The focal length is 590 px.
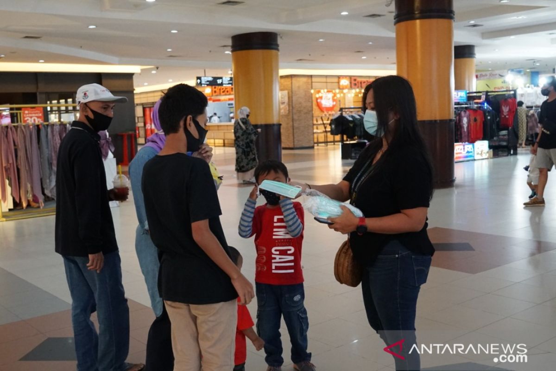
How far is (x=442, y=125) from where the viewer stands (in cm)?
1020

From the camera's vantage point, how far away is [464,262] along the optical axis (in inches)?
211

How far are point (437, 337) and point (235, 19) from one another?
395 inches

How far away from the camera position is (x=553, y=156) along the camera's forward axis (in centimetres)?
737

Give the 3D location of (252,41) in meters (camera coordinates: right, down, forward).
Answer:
(-0.57, -3.25, 13.20)

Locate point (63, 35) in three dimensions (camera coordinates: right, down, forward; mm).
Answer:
(-4665, -3266, 12734)

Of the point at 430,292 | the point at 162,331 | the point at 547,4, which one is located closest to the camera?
the point at 162,331

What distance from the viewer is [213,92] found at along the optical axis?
1129 inches

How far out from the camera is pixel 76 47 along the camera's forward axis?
14.9 meters

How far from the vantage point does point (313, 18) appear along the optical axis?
39.6 feet

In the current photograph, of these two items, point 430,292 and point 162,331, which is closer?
point 162,331

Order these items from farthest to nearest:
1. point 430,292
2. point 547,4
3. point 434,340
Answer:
point 547,4 > point 430,292 > point 434,340

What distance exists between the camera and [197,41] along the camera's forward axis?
14.8 meters

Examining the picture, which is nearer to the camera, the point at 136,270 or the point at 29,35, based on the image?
the point at 136,270

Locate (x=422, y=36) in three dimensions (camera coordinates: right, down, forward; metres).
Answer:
(2.41, -2.48, 9.75)

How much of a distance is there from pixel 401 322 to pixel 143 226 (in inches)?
57.2

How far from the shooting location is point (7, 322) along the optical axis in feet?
14.2

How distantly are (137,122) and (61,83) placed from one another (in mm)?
17352

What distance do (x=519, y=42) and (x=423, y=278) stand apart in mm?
18969

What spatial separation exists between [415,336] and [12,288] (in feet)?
13.8

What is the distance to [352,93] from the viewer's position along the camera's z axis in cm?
2591

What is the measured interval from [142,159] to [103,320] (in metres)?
0.83
